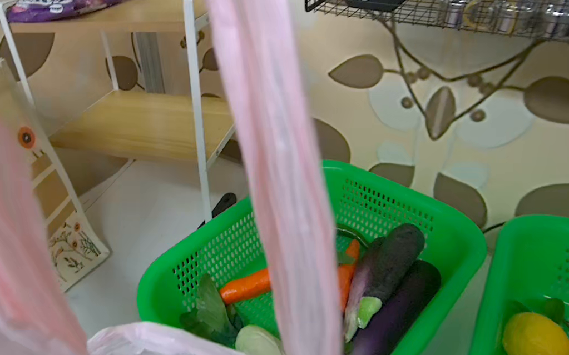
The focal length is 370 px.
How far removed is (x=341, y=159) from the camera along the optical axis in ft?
2.297

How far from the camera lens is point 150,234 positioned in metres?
0.610

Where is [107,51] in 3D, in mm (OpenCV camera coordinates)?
(-337, -227, 656)

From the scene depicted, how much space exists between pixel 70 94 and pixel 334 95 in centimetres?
50.2

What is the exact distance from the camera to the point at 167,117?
59.7 centimetres

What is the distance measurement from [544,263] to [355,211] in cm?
22.1

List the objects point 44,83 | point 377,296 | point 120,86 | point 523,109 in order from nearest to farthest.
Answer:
point 377,296 < point 523,109 < point 44,83 < point 120,86

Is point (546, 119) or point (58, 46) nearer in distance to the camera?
point (546, 119)

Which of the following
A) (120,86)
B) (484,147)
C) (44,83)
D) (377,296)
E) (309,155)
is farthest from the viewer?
(120,86)

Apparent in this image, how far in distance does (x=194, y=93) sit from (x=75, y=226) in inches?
11.20

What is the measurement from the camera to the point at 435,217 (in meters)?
0.531

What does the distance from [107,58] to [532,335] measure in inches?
28.37

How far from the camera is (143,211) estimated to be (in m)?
0.654

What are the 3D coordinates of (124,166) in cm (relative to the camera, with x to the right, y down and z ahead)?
(-35.4, -2.3, 77.4)

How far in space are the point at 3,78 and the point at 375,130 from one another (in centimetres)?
54.1

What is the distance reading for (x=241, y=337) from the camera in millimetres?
422

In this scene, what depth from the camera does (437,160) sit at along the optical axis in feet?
2.026

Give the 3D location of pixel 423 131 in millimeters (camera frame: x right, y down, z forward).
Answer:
(196, -64, 608)

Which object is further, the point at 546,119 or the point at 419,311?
the point at 546,119

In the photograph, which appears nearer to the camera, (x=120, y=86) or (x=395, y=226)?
(x=395, y=226)

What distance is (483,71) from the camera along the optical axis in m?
0.535

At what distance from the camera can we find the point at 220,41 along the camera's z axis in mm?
60

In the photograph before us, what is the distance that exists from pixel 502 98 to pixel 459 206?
6.54 inches
